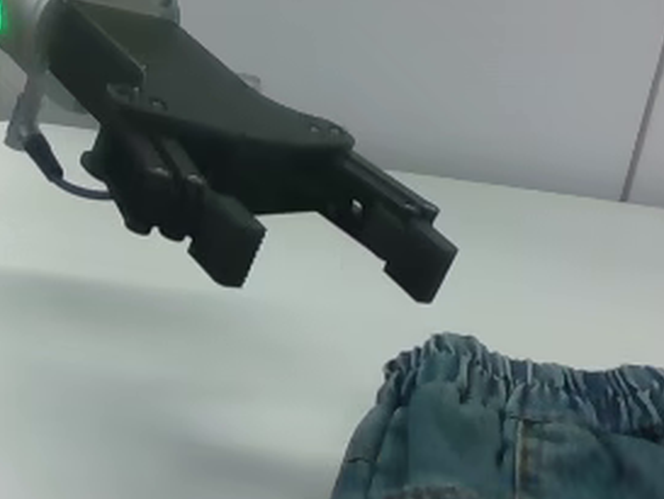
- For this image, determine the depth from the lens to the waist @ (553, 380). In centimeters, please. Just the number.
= 61.0
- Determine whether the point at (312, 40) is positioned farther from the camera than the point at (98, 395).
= Yes
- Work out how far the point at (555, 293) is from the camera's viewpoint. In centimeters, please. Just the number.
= 75.6
